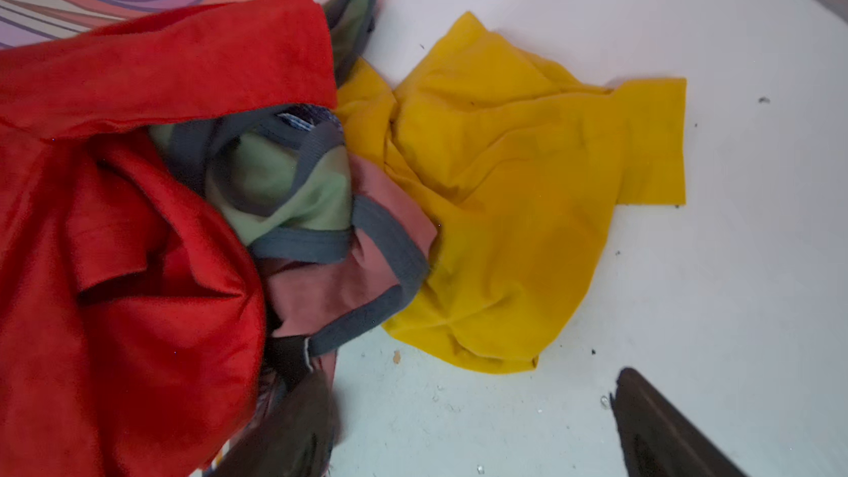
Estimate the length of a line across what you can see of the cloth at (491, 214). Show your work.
Actual size ≈ 18.9 cm
Opposite edges: (446, 361), (540, 57)
Size in the image = sqrt((540 - 446)^2 + (361 - 57)^2) = 318 px
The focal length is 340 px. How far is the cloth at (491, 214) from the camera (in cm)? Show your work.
Depth = focal length * actual size / size in the image = 340 * 18.9 / 318 = 20.2 cm
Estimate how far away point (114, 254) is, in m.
0.148
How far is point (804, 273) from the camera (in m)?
0.162
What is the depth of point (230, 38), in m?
0.210
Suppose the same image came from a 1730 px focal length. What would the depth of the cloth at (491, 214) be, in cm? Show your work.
Depth = focal length * actual size / size in the image = 1730 * 18.9 / 318 = 102.8 cm
